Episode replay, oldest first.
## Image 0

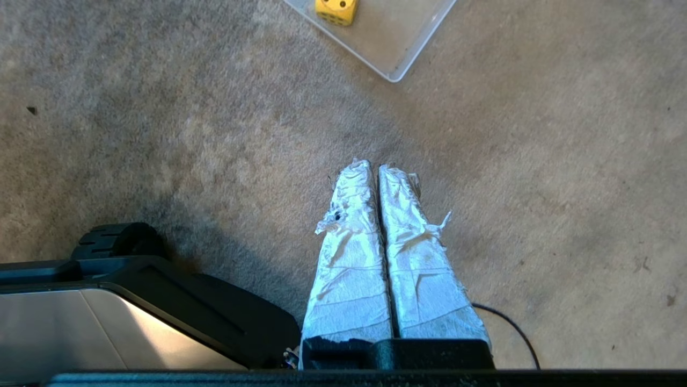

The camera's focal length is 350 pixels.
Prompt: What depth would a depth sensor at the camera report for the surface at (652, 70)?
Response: 19.4 inches.

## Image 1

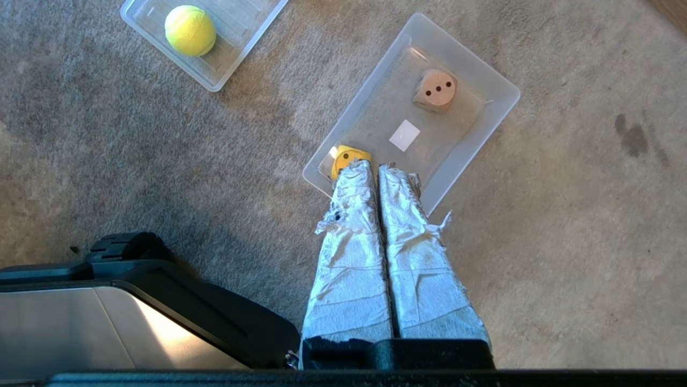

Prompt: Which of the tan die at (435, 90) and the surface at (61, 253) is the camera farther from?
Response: The surface at (61, 253).

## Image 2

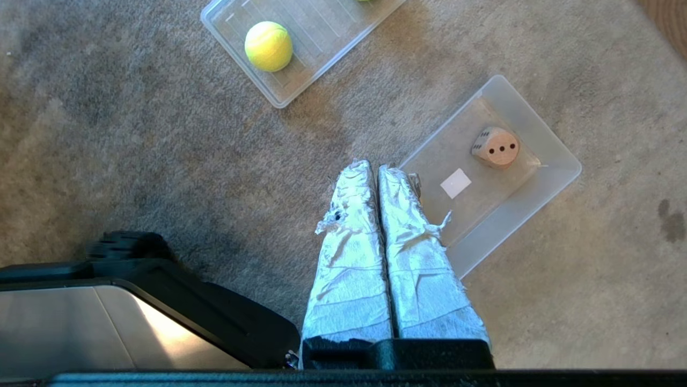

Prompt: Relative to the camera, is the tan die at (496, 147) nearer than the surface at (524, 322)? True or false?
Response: True.

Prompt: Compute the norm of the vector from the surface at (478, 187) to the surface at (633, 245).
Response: 10.7 inches.

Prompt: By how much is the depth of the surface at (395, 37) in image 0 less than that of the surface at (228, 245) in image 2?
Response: 3.0 inches.

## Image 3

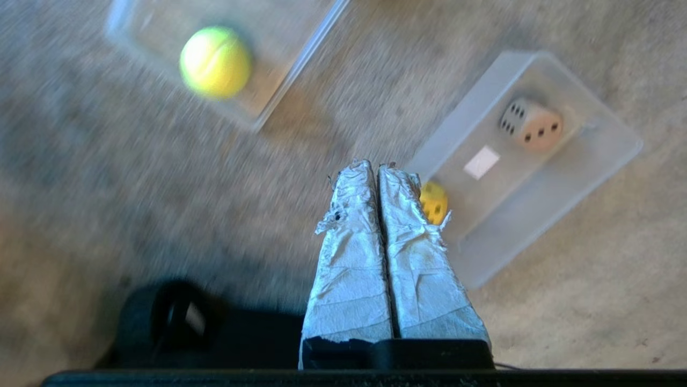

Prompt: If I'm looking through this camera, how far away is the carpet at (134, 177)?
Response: 18.1 inches.

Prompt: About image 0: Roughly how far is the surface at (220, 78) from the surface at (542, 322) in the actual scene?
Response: 25.4 inches.

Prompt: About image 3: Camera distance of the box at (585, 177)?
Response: 16.2 inches.

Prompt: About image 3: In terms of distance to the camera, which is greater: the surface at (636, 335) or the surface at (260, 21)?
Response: The surface at (636, 335).

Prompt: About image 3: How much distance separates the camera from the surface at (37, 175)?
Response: 17.9 inches.

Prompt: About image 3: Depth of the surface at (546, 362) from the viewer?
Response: 27.1 inches.

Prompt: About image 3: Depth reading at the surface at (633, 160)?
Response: 18.7 inches.

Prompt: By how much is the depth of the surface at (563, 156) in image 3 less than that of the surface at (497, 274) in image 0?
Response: 4.2 inches.

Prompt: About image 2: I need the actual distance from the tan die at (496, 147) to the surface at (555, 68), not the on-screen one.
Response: 6.6 inches.

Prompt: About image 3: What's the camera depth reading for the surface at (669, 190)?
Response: 19.7 inches.

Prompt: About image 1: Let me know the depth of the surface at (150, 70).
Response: 20.7 inches.

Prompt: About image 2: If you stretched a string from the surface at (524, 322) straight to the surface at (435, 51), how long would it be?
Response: 18.1 inches.

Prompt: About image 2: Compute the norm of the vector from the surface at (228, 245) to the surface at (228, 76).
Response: 10.5 inches.

